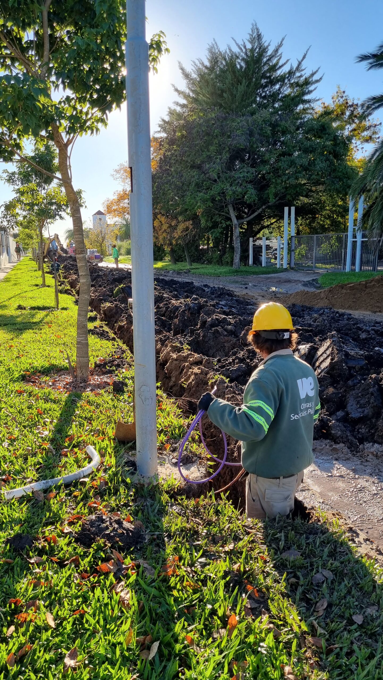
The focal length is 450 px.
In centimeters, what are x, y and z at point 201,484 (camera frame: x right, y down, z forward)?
(9, 125, 391)

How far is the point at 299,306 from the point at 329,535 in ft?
31.1

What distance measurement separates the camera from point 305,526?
10.2 feet

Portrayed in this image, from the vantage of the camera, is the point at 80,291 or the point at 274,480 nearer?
the point at 274,480

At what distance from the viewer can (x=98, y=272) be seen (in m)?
21.2

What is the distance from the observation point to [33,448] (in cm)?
404

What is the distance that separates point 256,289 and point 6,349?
502 inches

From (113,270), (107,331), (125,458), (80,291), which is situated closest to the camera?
(125,458)

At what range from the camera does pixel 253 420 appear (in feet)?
8.72

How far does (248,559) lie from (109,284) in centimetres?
1420

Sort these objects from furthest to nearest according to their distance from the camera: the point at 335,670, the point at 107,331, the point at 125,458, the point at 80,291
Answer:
1. the point at 107,331
2. the point at 80,291
3. the point at 125,458
4. the point at 335,670

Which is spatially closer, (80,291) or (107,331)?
(80,291)

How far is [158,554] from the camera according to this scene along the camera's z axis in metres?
2.75

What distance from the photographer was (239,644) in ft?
7.02

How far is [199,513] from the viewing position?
10.7ft

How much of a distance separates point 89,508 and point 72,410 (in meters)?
1.95

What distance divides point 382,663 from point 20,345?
23.4 feet

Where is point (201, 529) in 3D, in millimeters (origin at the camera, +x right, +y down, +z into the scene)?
(66, 1275, 3043)

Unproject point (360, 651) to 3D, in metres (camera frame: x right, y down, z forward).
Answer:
(0.79, 1.46, 2.12)

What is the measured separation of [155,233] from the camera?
36.3 meters

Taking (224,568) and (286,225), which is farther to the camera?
(286,225)

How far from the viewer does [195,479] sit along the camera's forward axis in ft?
12.8

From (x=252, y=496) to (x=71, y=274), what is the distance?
19356 millimetres
